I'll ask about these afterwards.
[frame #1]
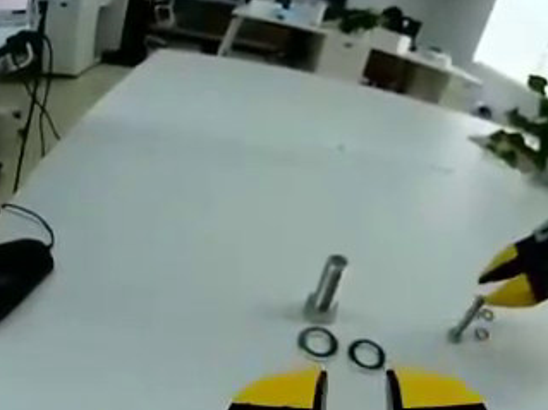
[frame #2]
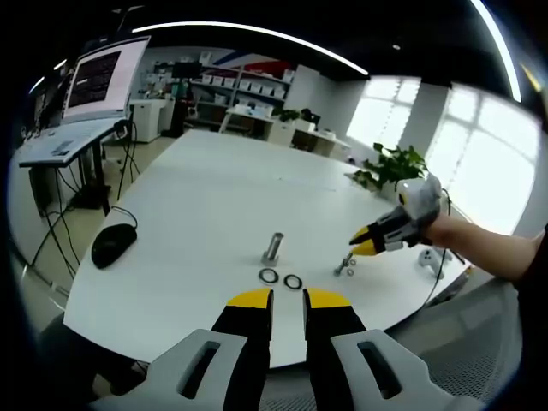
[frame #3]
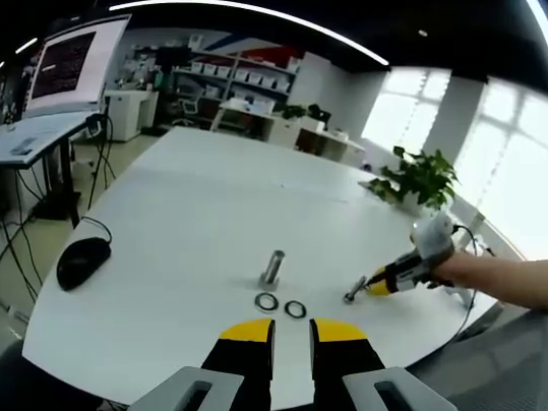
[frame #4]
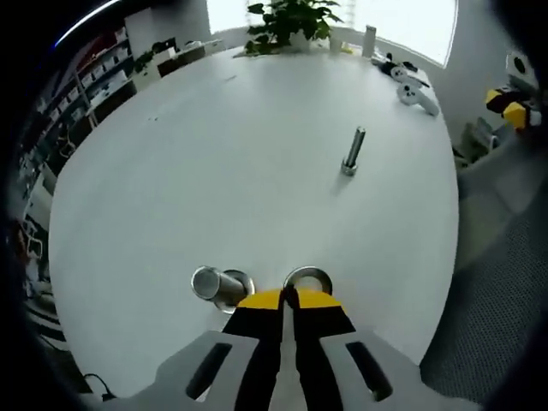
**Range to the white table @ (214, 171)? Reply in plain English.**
The scene depth at the white table @ (214, 171) is 8.2 in.

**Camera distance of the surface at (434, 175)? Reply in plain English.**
The depth of the surface at (434, 175) is 8.2 in.

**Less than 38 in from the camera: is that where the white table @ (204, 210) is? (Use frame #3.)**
yes

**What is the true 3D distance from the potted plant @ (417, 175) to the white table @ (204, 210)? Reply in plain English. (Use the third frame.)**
The Euclidean distance from the potted plant @ (417, 175) to the white table @ (204, 210) measures 35.7 in.

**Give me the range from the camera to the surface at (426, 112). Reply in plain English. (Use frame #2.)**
Along the camera's viewing axis, the surface at (426, 112) is 82.7 in out.

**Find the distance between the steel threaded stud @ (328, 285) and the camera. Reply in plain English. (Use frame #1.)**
Along the camera's viewing axis, the steel threaded stud @ (328, 285) is 12.1 in out.

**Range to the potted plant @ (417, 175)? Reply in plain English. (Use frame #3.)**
The distance from the camera to the potted plant @ (417, 175) is 32.8 in.

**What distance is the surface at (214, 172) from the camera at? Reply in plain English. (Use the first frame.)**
The range from the camera to the surface at (214, 172) is 20.1 in.

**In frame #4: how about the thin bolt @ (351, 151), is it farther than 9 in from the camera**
no

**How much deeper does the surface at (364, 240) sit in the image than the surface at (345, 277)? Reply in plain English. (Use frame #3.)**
Subtracting the depth of the surface at (345, 277) from that of the surface at (364, 240) gives 6.1 in.

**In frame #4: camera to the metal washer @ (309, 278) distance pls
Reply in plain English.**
Measured from the camera, the metal washer @ (309, 278) is 5.7 in away.

